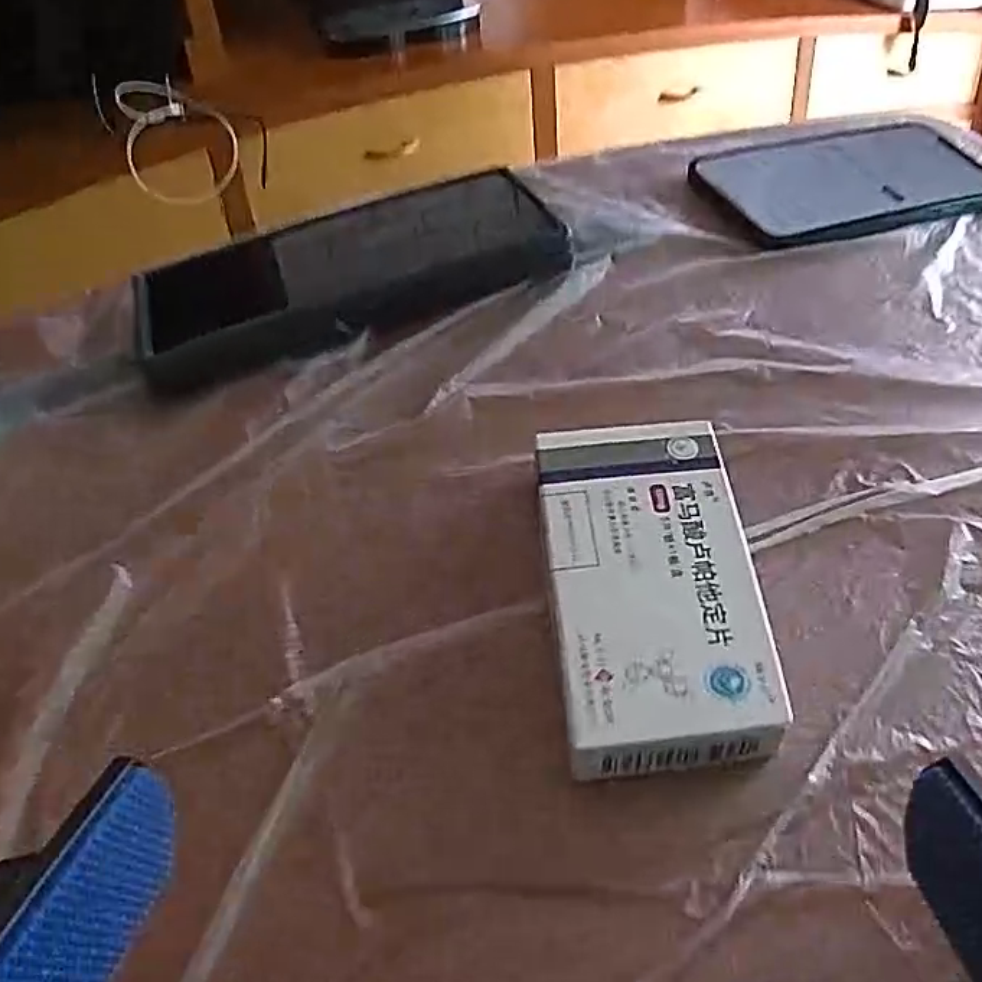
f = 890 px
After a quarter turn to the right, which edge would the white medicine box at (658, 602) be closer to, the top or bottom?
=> bottom
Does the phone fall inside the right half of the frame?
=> yes
